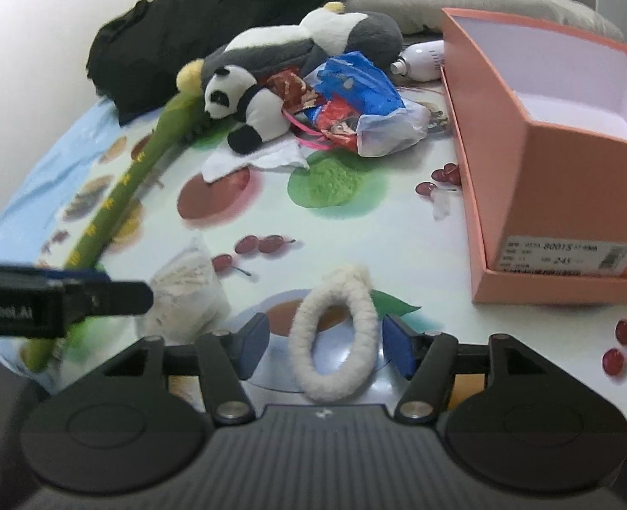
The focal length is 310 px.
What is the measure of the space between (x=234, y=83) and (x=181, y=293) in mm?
230

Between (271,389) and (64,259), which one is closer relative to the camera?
(271,389)

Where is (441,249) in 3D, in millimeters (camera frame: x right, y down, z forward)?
(90, -4, 208)

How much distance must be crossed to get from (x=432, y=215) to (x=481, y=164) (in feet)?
0.218

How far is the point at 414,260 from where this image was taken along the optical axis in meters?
0.206

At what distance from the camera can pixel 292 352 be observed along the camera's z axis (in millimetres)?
165

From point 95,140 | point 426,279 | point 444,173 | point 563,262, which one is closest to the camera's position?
point 563,262

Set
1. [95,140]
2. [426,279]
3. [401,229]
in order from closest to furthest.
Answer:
[426,279], [401,229], [95,140]

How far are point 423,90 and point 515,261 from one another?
33.1cm

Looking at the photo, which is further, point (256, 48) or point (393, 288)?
point (256, 48)

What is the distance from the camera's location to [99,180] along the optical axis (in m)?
0.405

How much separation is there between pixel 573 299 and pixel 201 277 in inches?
9.70

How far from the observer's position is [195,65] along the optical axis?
0.329 meters

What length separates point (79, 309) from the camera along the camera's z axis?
0.113 meters

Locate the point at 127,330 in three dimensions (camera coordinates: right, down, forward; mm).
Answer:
(-152, 62, 216)

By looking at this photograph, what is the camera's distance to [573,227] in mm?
109

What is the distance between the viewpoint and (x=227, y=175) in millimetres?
319

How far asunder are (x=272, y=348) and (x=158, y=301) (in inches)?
3.14

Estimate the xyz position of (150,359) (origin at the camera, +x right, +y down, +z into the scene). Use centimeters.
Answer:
(-4.5, 2.9, 7.4)

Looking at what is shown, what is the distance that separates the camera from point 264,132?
0.315 meters

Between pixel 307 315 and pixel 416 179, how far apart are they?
163 mm

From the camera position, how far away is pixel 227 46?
0.380m
